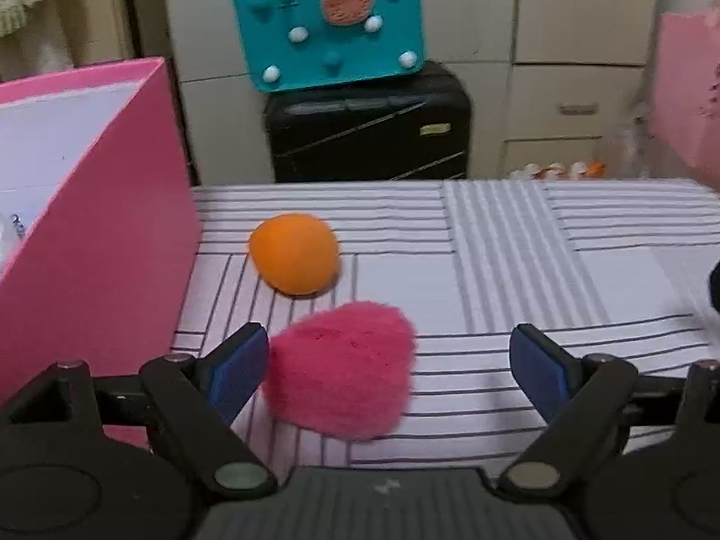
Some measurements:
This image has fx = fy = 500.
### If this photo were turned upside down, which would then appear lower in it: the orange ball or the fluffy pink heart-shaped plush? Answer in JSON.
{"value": "the orange ball"}

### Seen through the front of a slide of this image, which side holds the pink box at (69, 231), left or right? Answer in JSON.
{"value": "left"}

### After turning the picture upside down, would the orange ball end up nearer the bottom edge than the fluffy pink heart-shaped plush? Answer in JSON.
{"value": "yes"}

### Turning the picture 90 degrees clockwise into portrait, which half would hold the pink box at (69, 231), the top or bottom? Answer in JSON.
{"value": "top"}

